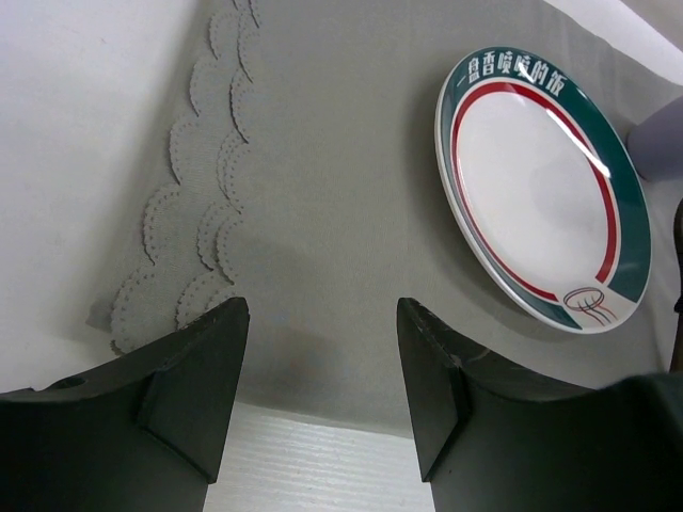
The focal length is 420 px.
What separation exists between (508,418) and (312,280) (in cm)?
14.5

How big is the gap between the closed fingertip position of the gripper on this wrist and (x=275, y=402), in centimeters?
5.7

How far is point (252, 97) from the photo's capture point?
7.89 inches

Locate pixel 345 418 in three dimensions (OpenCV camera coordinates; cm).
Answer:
(0.0, 7.2, 19.1)

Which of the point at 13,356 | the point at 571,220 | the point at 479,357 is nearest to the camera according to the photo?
the point at 479,357

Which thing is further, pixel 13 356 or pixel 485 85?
pixel 485 85

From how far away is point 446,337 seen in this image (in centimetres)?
10.4

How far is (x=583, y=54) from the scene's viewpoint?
1.191 feet

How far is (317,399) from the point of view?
0.186 m

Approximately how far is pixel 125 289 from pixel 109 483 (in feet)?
0.317

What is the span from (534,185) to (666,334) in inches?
6.41

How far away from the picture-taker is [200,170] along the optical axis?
0.583 feet

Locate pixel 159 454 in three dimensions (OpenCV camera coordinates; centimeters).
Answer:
(-3.4, 3.5, 7.5)

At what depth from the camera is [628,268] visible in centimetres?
29.2

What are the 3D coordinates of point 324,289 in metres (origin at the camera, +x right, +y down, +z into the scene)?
(-0.009, 0.013, 0.198)

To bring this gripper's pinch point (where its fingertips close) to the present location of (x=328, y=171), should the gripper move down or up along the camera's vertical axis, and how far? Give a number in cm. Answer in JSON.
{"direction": "up", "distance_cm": 6.3}

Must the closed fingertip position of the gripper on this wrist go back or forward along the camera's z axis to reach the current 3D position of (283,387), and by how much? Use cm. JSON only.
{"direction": "forward", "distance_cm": 3.0}

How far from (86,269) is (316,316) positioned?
0.096 m

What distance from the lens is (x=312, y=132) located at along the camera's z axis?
215 mm

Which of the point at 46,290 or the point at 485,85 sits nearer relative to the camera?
the point at 46,290

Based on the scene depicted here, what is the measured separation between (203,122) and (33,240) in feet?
0.268

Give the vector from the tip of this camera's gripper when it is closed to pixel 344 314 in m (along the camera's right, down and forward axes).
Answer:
(0.006, 0.009, 0.050)

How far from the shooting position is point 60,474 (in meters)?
0.054

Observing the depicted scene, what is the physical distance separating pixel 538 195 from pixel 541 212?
0.041 ft

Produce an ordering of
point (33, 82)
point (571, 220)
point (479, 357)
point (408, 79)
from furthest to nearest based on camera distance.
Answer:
point (571, 220)
point (408, 79)
point (33, 82)
point (479, 357)

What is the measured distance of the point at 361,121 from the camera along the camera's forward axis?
234 mm

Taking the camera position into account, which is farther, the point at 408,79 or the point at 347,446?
the point at 408,79
